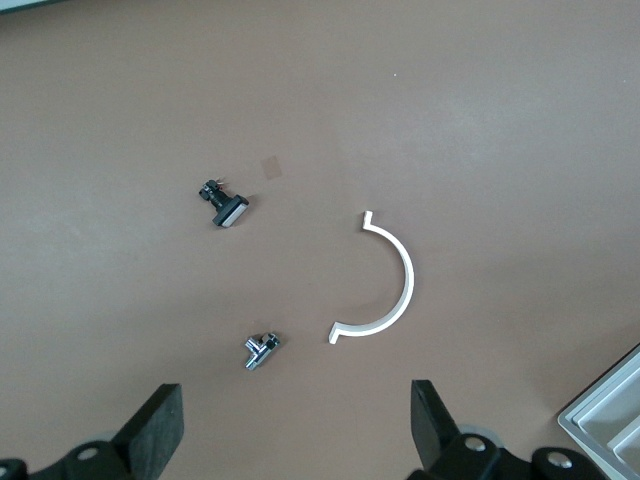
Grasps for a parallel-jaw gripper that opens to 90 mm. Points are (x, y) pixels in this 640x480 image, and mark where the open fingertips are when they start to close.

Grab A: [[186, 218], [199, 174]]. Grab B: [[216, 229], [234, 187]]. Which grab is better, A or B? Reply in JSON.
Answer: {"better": "B", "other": "misses"}

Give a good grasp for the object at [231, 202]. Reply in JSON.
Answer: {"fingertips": [[197, 184], [249, 217]]}

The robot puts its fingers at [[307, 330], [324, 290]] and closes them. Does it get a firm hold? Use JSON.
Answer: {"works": false, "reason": "misses"}

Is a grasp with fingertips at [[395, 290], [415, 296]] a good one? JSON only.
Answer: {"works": true}

